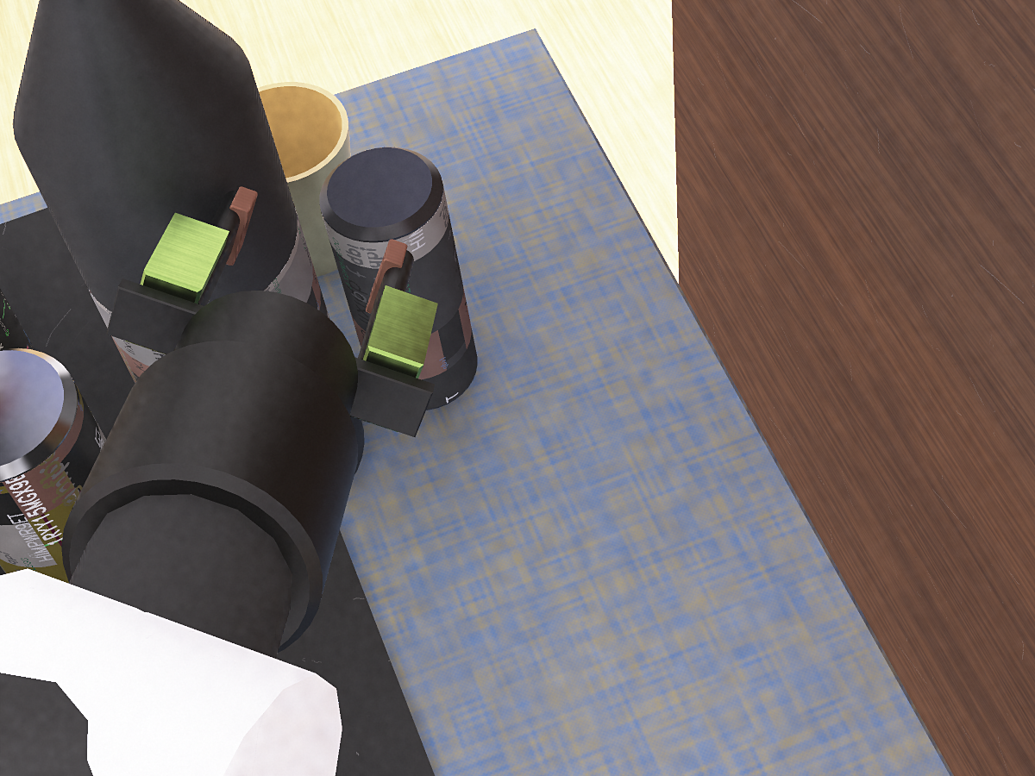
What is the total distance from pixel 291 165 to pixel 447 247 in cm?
16.6

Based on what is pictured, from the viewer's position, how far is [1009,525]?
752mm

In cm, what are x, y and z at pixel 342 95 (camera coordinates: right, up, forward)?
(-9.8, 16.4, 91.9)

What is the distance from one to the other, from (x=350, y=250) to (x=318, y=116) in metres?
0.149

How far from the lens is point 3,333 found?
702 mm

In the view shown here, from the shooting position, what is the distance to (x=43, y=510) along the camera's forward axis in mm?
666

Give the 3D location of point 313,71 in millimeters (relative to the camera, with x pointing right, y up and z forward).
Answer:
(-228, 355, 1840)

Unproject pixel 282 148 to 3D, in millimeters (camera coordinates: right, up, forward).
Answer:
(-119, 122, 836)

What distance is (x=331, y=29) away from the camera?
73.86 inches

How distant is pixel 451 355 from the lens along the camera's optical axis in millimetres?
761

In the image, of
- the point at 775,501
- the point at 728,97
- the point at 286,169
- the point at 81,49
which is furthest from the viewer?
the point at 728,97

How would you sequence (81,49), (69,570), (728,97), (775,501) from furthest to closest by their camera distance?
(728,97) > (775,501) > (81,49) > (69,570)

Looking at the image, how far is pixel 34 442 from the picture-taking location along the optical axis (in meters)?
0.647

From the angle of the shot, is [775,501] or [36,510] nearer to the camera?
[36,510]

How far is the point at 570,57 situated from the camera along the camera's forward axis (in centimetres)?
181.3

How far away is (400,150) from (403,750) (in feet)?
0.834

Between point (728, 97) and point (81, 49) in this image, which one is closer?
point (81, 49)

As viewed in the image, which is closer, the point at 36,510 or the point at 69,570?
the point at 69,570

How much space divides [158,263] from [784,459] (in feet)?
2.073

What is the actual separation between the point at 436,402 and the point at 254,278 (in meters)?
0.171

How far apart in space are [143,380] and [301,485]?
66mm

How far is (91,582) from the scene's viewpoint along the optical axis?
40.3 centimetres

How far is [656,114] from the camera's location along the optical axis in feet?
5.746
